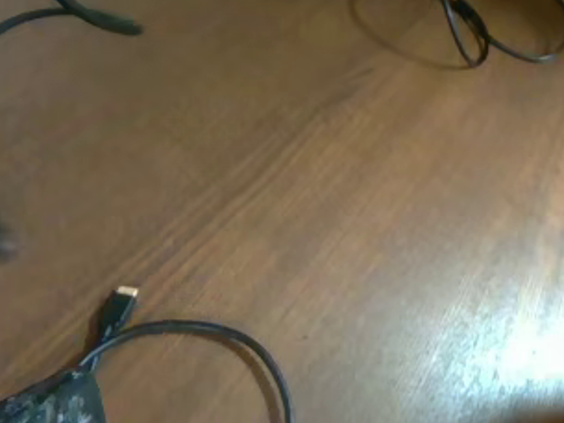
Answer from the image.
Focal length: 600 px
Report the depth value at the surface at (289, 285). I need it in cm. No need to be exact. 44 centimetres, roughly.
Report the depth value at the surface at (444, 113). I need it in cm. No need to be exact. 59 centimetres, roughly.
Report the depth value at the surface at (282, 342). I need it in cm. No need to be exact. 41 centimetres, roughly.
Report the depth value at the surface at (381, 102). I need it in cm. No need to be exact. 57 centimetres, roughly.
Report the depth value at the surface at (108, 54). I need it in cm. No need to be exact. 51 centimetres, roughly.
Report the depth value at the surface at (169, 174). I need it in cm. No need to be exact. 47 centimetres, roughly.
